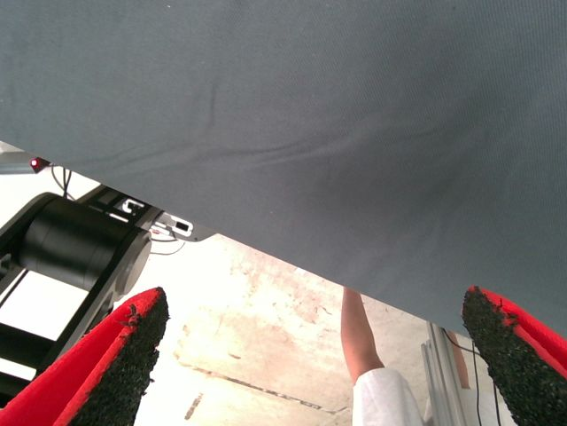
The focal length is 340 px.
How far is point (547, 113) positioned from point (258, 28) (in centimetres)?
15.2

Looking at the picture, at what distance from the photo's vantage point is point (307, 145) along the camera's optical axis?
0.661 feet

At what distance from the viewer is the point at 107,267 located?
0.47 m

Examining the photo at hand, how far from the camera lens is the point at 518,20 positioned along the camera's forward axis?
0.15m

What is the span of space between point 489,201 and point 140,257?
0.49m

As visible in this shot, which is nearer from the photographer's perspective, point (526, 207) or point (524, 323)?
point (524, 323)

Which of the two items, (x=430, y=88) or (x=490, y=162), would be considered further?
(x=490, y=162)

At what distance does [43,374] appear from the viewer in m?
0.07

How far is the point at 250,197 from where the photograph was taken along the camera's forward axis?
9.10 inches

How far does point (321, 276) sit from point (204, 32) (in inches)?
7.21

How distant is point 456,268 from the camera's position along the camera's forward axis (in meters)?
0.25

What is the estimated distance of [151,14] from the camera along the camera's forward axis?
6.54 inches

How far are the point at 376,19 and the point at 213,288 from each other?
1.54m

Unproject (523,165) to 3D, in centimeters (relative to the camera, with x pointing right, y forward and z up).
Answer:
(13.5, 19.1, 3.1)

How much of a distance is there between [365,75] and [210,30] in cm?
8.1

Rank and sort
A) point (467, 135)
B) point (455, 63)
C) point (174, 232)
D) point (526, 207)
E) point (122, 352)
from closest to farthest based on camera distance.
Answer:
1. point (122, 352)
2. point (455, 63)
3. point (467, 135)
4. point (526, 207)
5. point (174, 232)

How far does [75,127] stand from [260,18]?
0.14 meters

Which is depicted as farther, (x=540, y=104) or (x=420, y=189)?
(x=420, y=189)

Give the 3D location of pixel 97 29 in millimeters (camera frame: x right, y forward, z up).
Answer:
(-97, 174, 98)

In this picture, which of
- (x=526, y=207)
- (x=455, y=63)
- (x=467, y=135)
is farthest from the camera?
(x=526, y=207)

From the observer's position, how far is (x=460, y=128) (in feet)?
0.60

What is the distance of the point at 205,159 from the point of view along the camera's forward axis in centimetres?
21.6

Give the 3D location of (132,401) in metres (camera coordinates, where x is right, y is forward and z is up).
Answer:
(-0.035, 0.077, -0.042)
